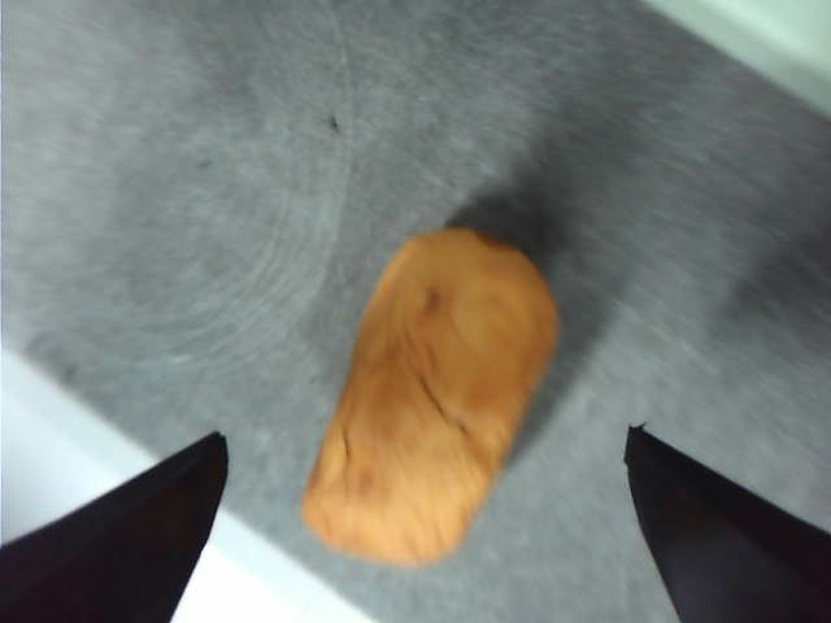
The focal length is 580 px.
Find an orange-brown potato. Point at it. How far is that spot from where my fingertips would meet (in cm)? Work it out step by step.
Where the fingertips would meet: at (430, 450), depth ~ 12.3 cm
Orange-brown potato: at (460, 325), depth ~ 13.3 cm
Forward = object depth - fingertip depth = 13.3 - 12.3 = 1.0 cm
Right of the fingertips ~ 0.7 cm
Down from the fingertips ~ -2.6 cm
Straight-line distance = sqrt(forward**2 + right**2 + down**2) = sqrt(1.0**2 + 0.7**2 + (-2.6)**2) = 2.9 cm
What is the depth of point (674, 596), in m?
0.104
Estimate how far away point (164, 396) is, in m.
0.214
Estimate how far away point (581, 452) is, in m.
0.178
